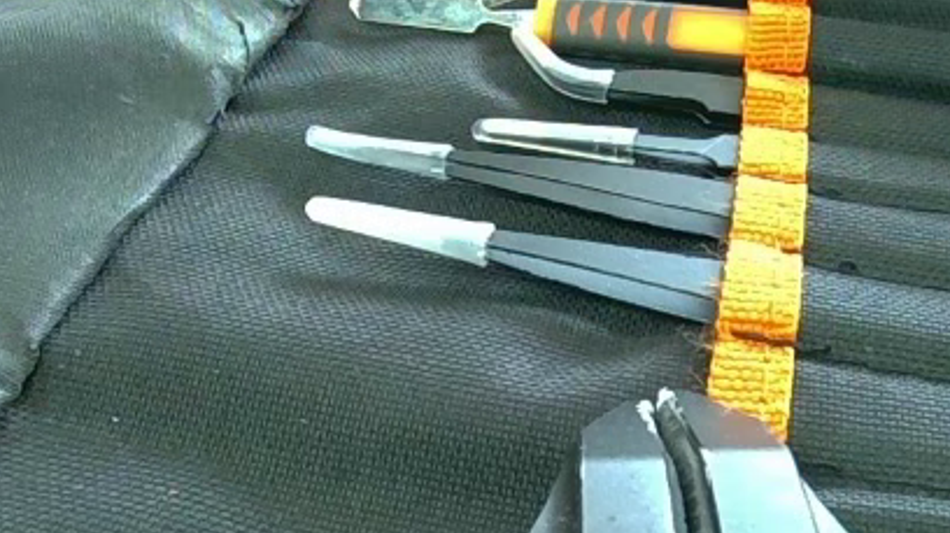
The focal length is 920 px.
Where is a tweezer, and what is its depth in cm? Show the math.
Pixel: (671, 201)
Opposite edges: (307, 128), (730, 212)
Size in pixels = sqrt((730 - 307)**2 + (212 - 128)**2) = 431 px
Actual size ~ 6.6 cm
Distance from the camera = focal length * actual size / size in pixels = 920 * 6.6 / 431 = 14.1 cm
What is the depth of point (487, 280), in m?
0.119
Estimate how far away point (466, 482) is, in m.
0.099
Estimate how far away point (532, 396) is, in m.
0.105
